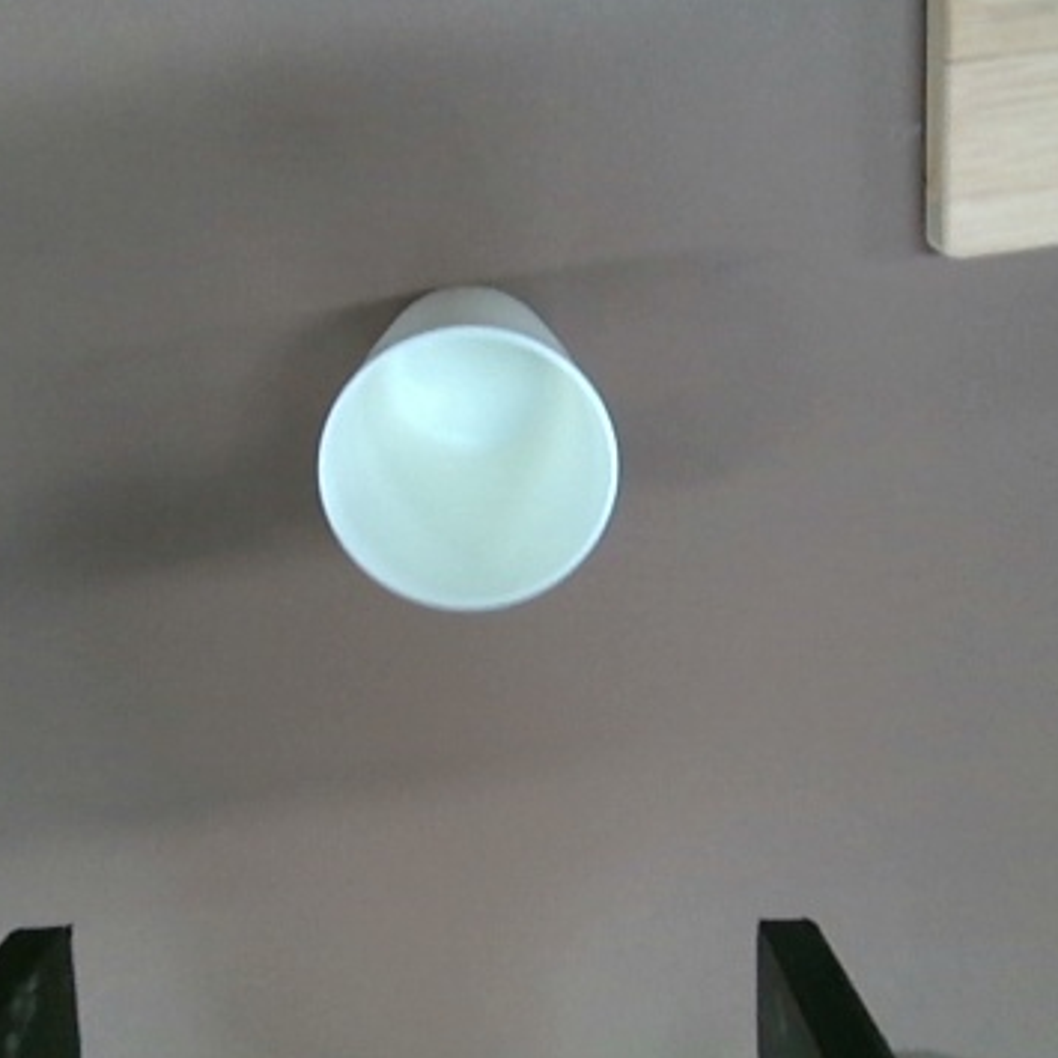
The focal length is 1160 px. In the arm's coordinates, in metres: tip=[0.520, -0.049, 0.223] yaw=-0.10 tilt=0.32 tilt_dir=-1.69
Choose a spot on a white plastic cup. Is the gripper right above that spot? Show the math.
White plastic cup: at (469, 448)
Where the gripper would land: (453, 413)
Gap right in the image ≈ 0.005 m
Gap up in the image ≈ -0.011 m
Image right, in the arm's axes = (cos(yaw), sin(yaw)) = (cos(-0.10), sin(-0.10)) = (0.995, -0.100)
Image up, in the arm's axes = (-sin(yaw), cos(yaw)) = (0.100, 0.995)
Move = gap right · image right + gap up · image up = 0.005 · (0.995, -0.100) + (-0.011) · (0.100, 0.995) = (0.004, -0.011) m
New position = tip + move = (0.520, -0.049) + (0.004, -0.011) = (0.524, -0.060) m
Length of the move = √(0.004² + (-0.011)²) = 0.012 m
Lined up (within 0.02 m)? 0.012 < 0.02, so yes
